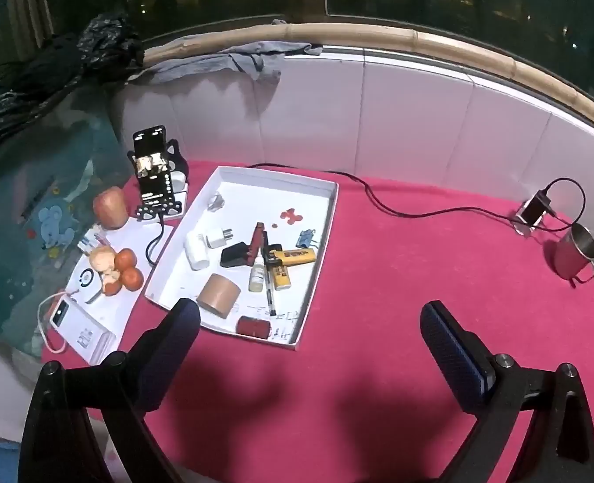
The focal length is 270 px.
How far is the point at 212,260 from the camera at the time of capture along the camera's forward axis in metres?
0.451

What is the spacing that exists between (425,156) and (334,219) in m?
0.227

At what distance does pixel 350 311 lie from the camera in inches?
15.40

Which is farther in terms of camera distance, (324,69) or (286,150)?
(286,150)

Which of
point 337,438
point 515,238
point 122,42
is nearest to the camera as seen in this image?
point 337,438

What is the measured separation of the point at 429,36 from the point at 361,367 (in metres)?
0.540

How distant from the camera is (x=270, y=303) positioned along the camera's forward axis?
401 millimetres

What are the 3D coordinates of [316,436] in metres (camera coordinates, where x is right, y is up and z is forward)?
(0.022, -0.259, 0.290)

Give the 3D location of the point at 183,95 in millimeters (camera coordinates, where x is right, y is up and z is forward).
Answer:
(-238, 297, 466)

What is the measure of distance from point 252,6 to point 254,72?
0.204 metres

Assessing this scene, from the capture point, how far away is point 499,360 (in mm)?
62

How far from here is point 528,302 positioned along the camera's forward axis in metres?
0.352

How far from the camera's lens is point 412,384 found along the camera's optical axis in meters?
0.317

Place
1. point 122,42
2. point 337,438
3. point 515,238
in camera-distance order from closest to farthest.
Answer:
point 337,438, point 122,42, point 515,238

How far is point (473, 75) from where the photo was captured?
34.7cm

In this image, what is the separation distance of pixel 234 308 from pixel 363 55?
468mm

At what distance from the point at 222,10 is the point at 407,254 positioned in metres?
0.641

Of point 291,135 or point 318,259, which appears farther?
point 291,135

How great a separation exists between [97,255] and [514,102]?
834 mm

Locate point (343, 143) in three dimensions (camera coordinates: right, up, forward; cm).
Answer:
(9.1, 19.2, 50.3)

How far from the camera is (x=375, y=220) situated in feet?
1.591

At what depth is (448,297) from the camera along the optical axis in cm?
38.6

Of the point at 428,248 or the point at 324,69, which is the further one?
the point at 428,248
